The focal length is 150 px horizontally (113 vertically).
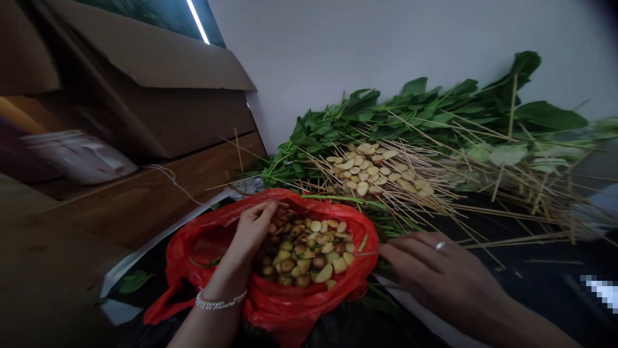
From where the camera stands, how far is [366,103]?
0.423m

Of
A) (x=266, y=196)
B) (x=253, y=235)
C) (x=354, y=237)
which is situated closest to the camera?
(x=253, y=235)

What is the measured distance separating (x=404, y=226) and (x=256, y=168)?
0.556 meters

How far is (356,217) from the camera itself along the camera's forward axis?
0.963ft

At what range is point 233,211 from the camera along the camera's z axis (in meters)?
0.341

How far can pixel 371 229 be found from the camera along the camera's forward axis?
26.6 centimetres

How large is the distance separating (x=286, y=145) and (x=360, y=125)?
0.243m

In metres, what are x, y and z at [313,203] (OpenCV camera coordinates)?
(-0.002, 0.083, 0.350)

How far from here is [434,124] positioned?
0.360 metres

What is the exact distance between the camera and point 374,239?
25.9 cm

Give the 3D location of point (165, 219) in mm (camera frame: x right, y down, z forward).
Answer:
(-369, 142, 373)

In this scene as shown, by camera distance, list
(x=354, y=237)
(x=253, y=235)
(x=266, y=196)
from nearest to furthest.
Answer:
(x=253, y=235) < (x=354, y=237) < (x=266, y=196)

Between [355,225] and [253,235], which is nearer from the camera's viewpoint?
[253,235]

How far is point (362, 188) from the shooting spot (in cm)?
36.7

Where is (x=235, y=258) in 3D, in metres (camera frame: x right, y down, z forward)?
(-0.116, 0.159, 0.219)

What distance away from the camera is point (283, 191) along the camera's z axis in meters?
0.393

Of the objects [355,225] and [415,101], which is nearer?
[355,225]

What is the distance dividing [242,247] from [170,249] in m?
0.150

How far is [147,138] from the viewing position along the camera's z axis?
1.171ft

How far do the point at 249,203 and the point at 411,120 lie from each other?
49.5cm

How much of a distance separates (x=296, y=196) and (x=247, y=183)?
0.239 m

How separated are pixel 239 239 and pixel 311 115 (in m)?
0.452

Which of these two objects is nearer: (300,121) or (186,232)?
(186,232)
